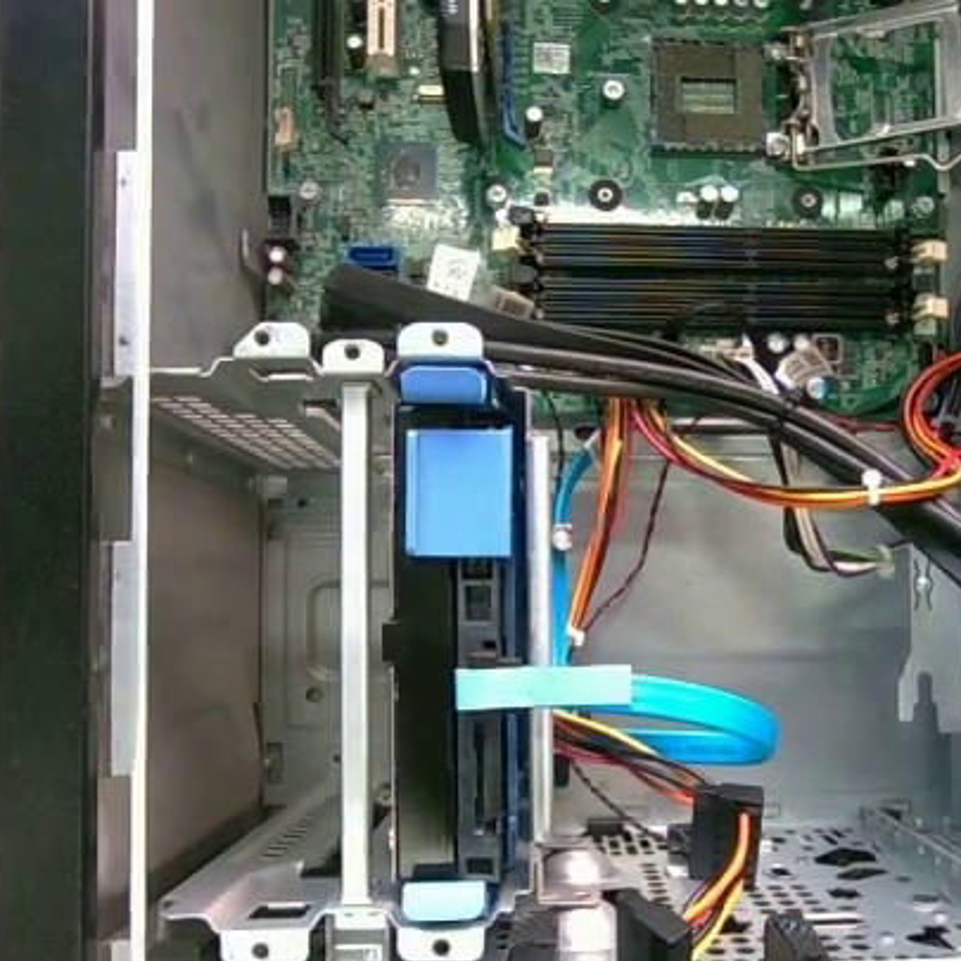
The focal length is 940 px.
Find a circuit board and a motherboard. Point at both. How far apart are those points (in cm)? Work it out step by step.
Circuit board: pixel (368, 167), depth ≈ 33.4 cm
Motherboard: pixel (701, 172), depth ≈ 34.3 cm
Offset in the image plane ≈ 12.0 cm
Depth offset = 34.3 − 33.4 = 0.9 cm
Total distance = √(offset in the image plane² + depth offset²) = √(12.0² + 0.9²) = 12.0 cm
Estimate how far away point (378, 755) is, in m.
0.199
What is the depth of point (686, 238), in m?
0.337
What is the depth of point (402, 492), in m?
0.194
